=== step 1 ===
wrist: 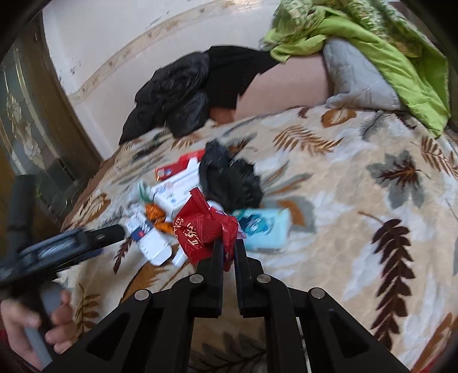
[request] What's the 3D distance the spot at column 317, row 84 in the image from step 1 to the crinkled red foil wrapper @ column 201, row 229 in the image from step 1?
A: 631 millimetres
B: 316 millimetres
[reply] A
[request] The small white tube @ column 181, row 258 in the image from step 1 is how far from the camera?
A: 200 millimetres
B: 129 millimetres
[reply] A
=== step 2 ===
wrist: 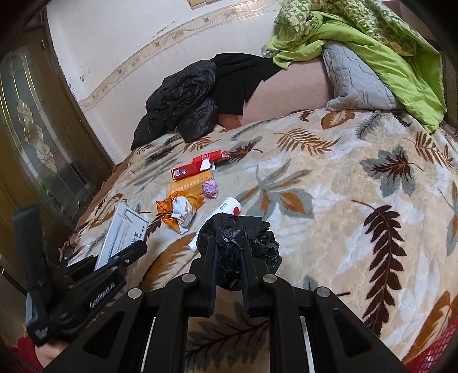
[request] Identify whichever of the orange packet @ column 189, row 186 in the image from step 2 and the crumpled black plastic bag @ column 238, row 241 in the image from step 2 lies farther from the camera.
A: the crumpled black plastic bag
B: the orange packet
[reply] B
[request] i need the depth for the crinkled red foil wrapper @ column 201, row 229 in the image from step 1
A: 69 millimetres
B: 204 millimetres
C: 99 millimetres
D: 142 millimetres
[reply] D
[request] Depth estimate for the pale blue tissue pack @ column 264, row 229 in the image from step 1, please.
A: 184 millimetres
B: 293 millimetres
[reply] A
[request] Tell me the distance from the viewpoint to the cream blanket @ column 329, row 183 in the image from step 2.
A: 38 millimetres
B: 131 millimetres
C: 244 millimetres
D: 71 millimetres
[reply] C
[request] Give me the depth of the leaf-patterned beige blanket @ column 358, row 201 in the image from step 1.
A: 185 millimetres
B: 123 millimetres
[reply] A
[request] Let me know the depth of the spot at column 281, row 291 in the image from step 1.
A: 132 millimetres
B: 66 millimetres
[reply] B
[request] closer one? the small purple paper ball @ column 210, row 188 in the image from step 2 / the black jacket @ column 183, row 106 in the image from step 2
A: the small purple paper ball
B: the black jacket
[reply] A
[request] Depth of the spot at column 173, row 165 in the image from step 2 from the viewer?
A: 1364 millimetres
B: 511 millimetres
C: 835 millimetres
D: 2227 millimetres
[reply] B
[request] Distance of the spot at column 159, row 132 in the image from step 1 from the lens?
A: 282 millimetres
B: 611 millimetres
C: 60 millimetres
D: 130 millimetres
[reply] B
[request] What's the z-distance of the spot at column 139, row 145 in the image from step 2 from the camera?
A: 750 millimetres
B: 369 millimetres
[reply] A
